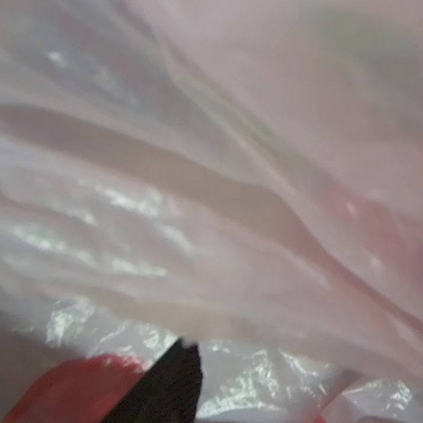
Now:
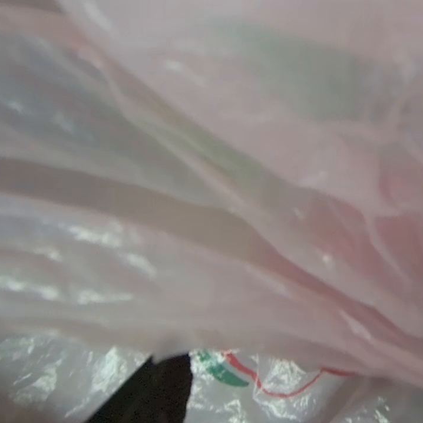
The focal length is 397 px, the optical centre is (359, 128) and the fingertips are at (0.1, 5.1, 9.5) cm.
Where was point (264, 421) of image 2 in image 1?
[288, 373]
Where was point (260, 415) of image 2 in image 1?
[285, 367]
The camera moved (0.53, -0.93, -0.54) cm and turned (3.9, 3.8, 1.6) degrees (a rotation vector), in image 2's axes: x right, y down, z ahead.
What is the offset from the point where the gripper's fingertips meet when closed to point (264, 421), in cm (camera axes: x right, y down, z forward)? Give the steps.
Same point in image 1: (288, 373)
Lens distortion: small, but non-square pixels can throw off triangulation
Depth ≈ 14.2 cm
Right of the camera ≈ -3.4 cm
Down from the camera ≈ 9.8 cm
Offset = (right, down, depth) - fingertips = (-3.4, 9.8, 14.2) - (0.1, 5.1, 9.5) = (-3.5, 4.7, 4.7) cm
Between the fingers? no
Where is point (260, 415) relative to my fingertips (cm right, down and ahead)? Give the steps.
Same point in image 1: (285, 367)
Lens distortion: small, but non-square pixels can throw off triangulation
Depth ≈ 14.2 cm
Right of the camera ≈ -3.5 cm
Down from the camera ≈ 9.6 cm
Offset = (right, down, depth) - fingertips = (-3.5, 9.6, 14.2) - (0.1, 5.1, 9.5) = (-3.6, 4.5, 4.7) cm
Between the fingers? no
